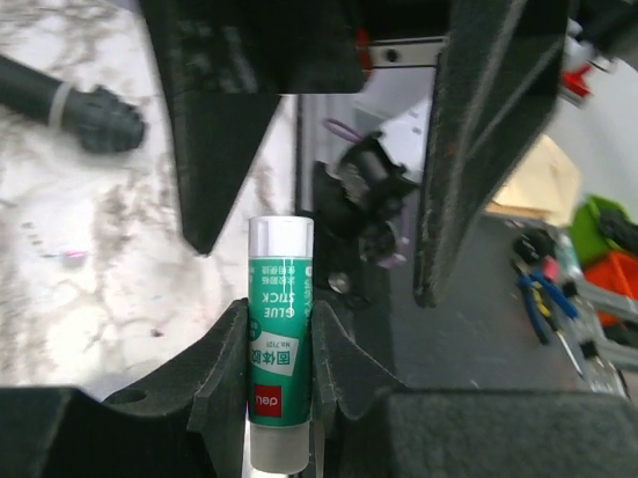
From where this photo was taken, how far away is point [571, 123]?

Approximately 257.3 cm.

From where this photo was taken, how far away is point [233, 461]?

Approximately 8.2 cm.

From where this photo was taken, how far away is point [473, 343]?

Approximately 62.9 cm.

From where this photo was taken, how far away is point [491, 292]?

Approximately 70.6 cm.

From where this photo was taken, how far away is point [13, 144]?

Approximately 44.5 cm.

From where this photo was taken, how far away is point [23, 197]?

Approximately 42.3 cm.

